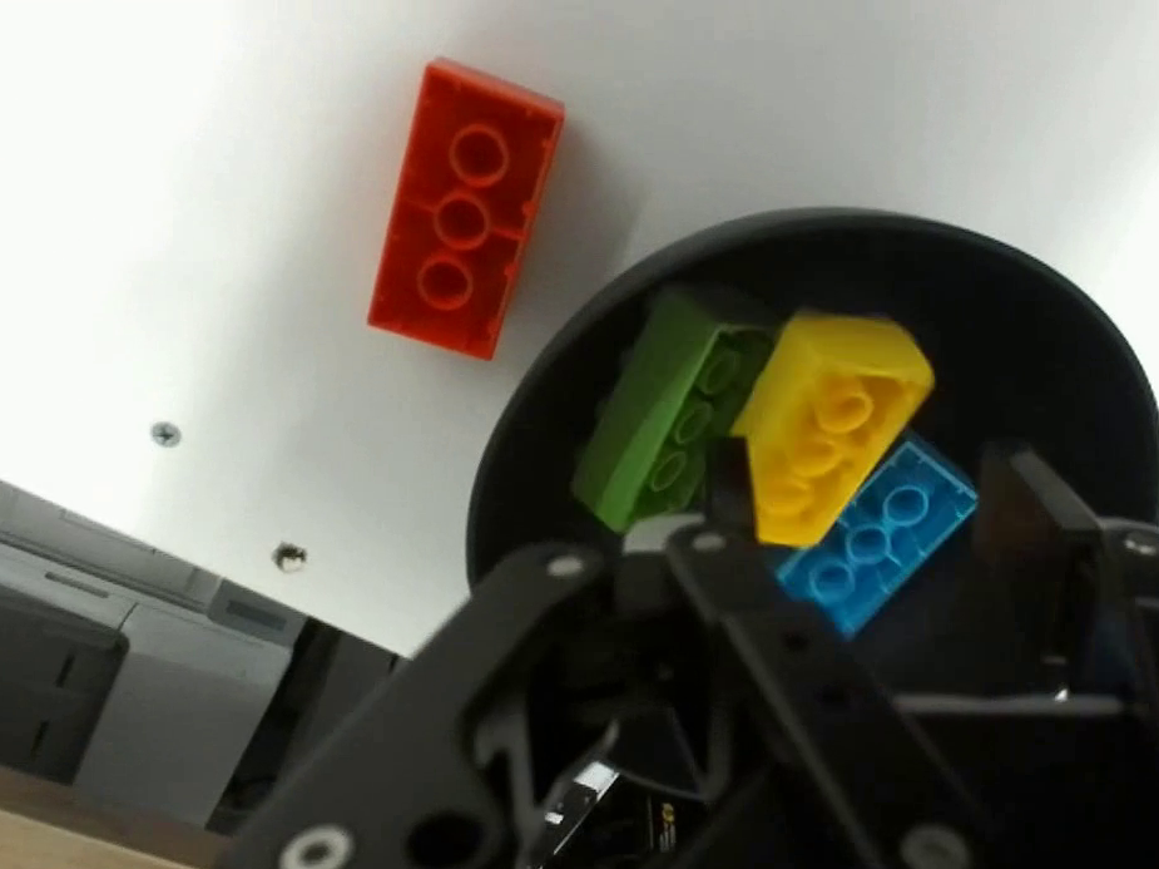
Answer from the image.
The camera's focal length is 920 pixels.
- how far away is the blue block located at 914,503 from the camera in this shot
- Relative to the camera, the blue block located at 914,503 sits at a depth of 9.8 in.
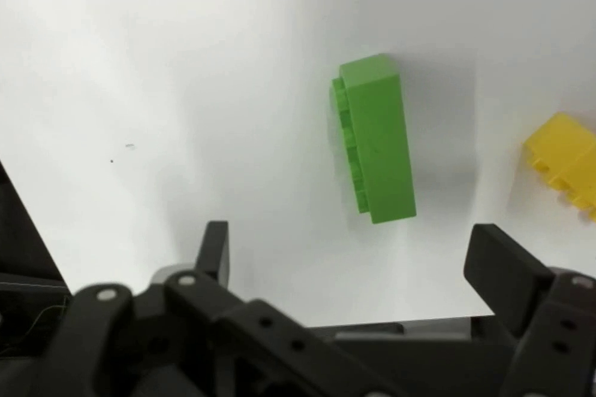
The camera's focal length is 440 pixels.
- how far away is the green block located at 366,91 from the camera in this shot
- Relative to the camera, the green block located at 366,91 sits at a depth of 6.3 in.
